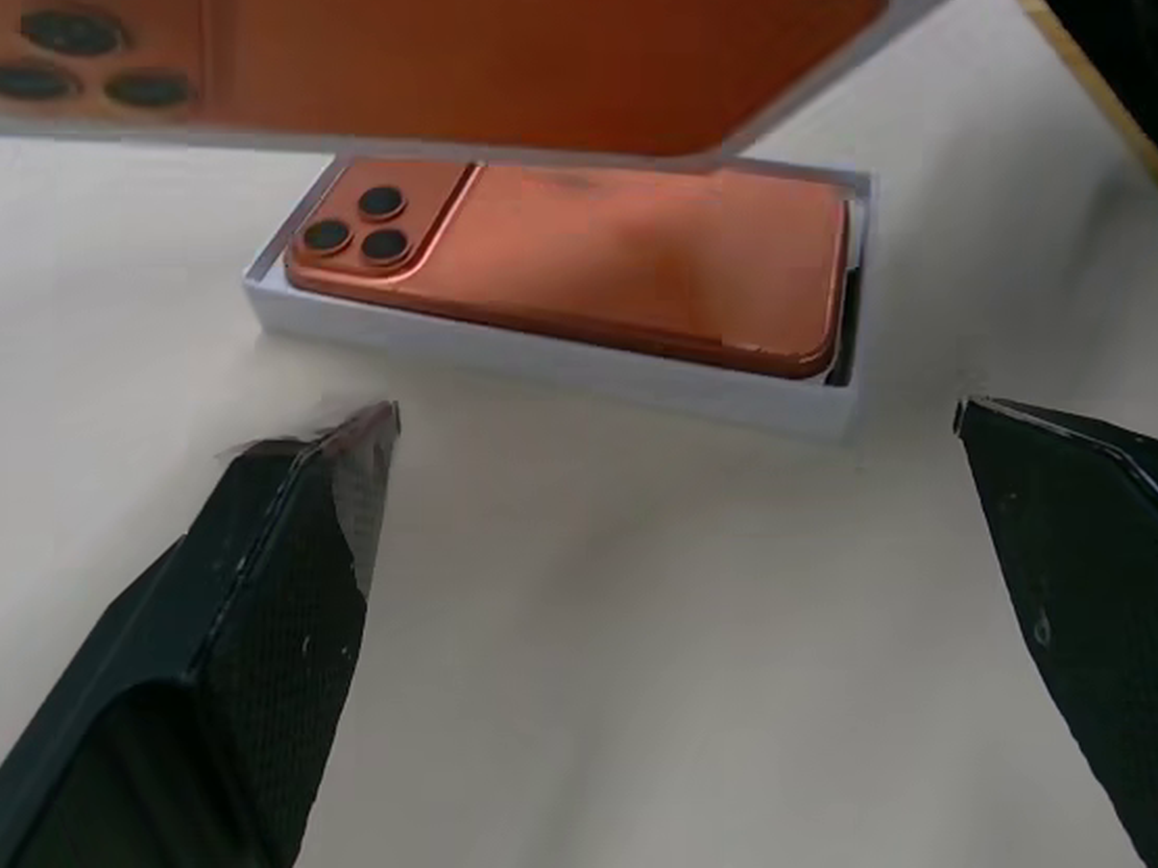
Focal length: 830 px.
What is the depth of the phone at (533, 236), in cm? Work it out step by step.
Actual size: about 15.4 cm
Edge pixels: (318, 203), (844, 286)
Apparent size = sqrt((844 - 318)^2 + (286 - 203)^2) = 533 px
Distance from the camera = focal length * actual size / apparent size = 830 * 15.4 / 533 = 24.0 cm
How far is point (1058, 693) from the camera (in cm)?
8.1
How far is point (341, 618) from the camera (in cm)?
8.2
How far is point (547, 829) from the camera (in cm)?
15.4
